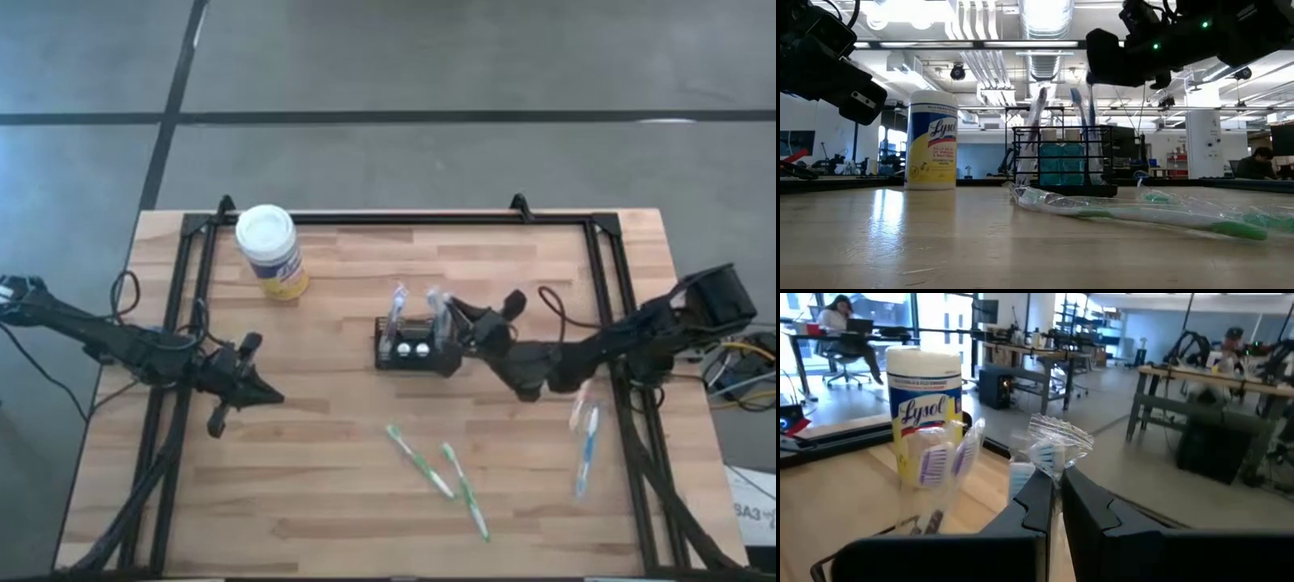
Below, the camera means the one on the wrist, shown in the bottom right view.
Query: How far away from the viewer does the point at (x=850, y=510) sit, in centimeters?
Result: about 35.1 centimeters
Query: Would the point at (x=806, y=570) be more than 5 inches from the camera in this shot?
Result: yes
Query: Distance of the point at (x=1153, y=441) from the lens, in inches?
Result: about 115.0 inches
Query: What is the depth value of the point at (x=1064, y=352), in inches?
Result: about 124.8 inches
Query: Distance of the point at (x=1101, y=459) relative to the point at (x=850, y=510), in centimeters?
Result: about 219.4 centimeters
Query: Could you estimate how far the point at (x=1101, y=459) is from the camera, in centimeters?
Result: about 236.9 centimeters
